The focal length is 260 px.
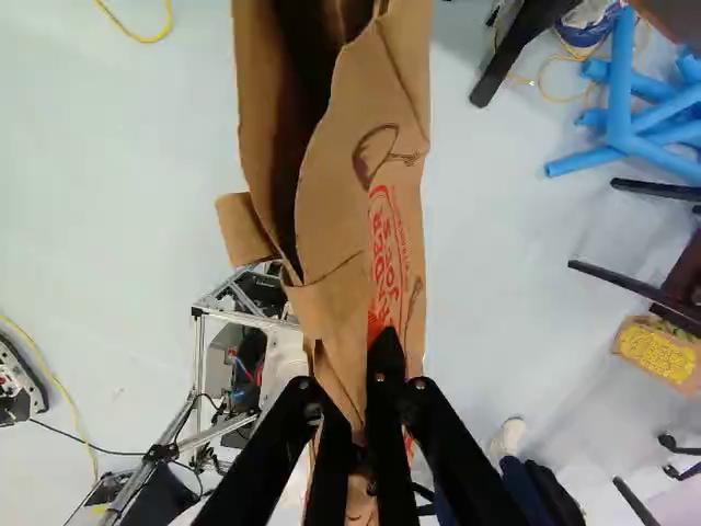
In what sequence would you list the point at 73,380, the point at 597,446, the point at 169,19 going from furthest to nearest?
the point at 597,446 > the point at 73,380 > the point at 169,19

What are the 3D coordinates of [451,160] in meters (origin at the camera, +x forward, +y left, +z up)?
(1.005, -0.349, 0.435)

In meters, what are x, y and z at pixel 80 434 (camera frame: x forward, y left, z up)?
(1.492, 1.670, -0.957)

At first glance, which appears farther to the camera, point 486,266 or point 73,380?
point 73,380

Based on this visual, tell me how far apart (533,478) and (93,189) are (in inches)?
103.47

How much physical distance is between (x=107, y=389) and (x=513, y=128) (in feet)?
7.524

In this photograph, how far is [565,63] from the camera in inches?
35.15

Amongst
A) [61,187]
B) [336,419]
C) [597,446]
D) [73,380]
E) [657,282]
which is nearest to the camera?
[336,419]

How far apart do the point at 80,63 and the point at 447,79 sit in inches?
51.18

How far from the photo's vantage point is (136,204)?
3.442ft

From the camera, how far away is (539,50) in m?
0.881

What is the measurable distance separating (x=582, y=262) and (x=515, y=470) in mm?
1069

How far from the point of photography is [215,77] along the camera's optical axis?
89.9cm

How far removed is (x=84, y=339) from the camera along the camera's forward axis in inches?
50.14

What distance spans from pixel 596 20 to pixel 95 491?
3222 mm

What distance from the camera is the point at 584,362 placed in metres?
1.348

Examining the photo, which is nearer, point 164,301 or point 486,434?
point 164,301

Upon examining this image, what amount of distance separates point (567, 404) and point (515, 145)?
4.687 feet

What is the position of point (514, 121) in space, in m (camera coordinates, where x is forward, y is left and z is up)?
(0.958, -0.566, 0.564)

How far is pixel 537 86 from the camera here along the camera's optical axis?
919 mm

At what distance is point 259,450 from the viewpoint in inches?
3.76

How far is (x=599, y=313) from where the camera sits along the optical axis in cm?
124.9

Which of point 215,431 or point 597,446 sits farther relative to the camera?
point 597,446
